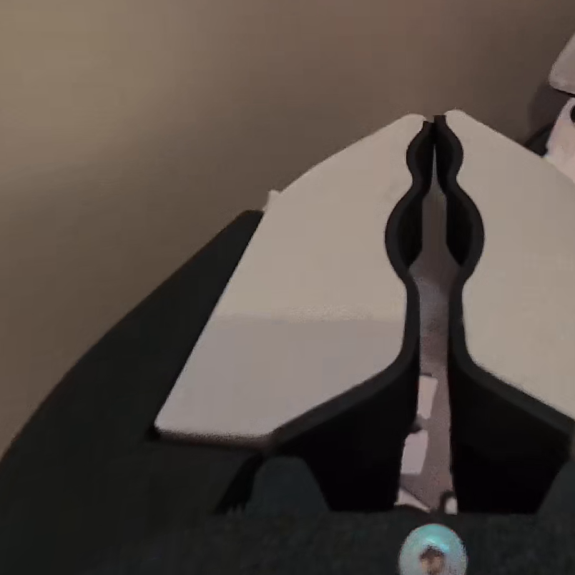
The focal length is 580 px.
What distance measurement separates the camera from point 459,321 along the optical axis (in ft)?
0.248

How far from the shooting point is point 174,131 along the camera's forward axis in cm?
16.2

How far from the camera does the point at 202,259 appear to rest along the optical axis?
93 mm

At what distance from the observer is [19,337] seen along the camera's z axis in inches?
6.37

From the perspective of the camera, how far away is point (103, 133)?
16.0cm

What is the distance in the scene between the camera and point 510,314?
0.074 m

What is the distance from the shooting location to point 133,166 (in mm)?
162

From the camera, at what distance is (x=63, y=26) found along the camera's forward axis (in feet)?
0.509

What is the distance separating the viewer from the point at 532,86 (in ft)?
0.586
